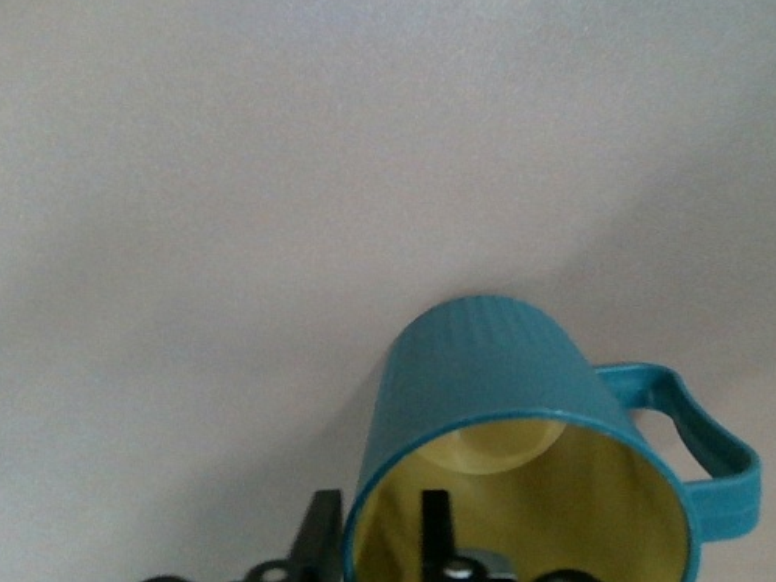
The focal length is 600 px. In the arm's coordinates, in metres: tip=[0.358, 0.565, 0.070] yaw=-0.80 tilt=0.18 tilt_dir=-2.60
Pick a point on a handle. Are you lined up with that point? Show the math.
Handle: pixel (727, 500)
Going straight down, the gripper lands at: (382, 520)
Error right in the picture: about 0.084 m
Error up in the picture: about 0.017 m
Picture right, in the arm's axes = (cos(yaw), sin(yaw)) = (cos(-0.80), sin(-0.80)) = (0.697, -0.717)
Picture up, in the arm's axes = (-sin(yaw), cos(yaw)) = (0.717, 0.697)
Move = error right * picture right + error up * picture up = 0.084 * (0.697, -0.717) + 0.017 * (0.717, 0.697) = (0.071, -0.048) m
New position = tip + move = (0.358, 0.565) + (0.071, -0.048) = (0.429, 0.517) m
Length of the move = sqrt(0.071^2 + (-0.048)^2) = 0.086 m
Lined up (within 0.02 m)? 0.086 >= 0.02, so no
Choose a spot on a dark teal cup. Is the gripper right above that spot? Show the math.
Dark teal cup: pixel (492, 414)
Going straight down, the gripper lands at: (382, 520)
Error right in the picture: about 0.026 m
Error up in the picture: about 0.046 m
Picture right, in the arm's axes = (cos(yaw), sin(yaw)) = (cos(-0.80), sin(-0.80)) = (0.697, -0.717)
Picture up, in the arm's axes = (-sin(yaw), cos(yaw)) = (0.717, 0.697)
Move = error right * picture right + error up * picture up = 0.026 * (0.697, -0.717) + 0.046 * (0.717, 0.697) = (0.051, 0.013) m
New position = tip + move = (0.358, 0.565) + (0.051, 0.013) = (0.409, 0.578) m
Length of the move = sqrt(0.051^2 + 0.013^2) = 0.053 m
Lined up (within 0.02 m)? 0.053 >= 0.02, so no
